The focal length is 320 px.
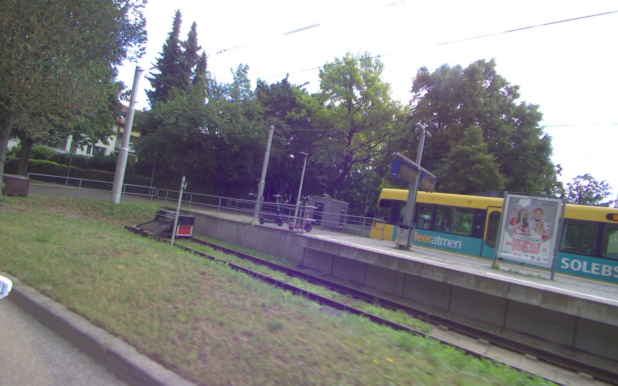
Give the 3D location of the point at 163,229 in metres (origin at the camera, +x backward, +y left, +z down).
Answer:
(-11.90, 5.49, 1.01)

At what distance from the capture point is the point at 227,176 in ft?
88.2

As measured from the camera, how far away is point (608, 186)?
65246 mm

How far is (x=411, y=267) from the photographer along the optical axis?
7.94 metres

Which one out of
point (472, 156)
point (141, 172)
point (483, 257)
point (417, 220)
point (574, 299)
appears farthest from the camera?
point (141, 172)

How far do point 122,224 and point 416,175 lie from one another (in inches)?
474

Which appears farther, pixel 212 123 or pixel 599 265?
pixel 212 123

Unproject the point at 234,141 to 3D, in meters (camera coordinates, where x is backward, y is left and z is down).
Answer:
(-27.93, 6.71, -5.06)

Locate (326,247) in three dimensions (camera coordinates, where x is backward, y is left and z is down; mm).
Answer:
(-9556, -485, 1322)

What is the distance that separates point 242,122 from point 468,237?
16488 mm

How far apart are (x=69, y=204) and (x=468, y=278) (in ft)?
52.0

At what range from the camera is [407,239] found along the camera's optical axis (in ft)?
37.5

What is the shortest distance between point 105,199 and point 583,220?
2166cm

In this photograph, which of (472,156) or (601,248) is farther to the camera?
(472,156)

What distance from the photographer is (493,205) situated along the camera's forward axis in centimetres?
1291

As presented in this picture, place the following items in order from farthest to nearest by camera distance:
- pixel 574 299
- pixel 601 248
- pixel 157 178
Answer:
pixel 157 178
pixel 601 248
pixel 574 299

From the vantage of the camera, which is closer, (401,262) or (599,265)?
(401,262)

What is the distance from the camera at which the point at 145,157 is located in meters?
27.3

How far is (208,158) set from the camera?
24.7 metres

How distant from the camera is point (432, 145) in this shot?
22.2 meters

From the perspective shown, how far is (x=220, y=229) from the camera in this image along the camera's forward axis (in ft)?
45.7

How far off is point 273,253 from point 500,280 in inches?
291

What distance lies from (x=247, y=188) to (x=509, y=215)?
2484cm
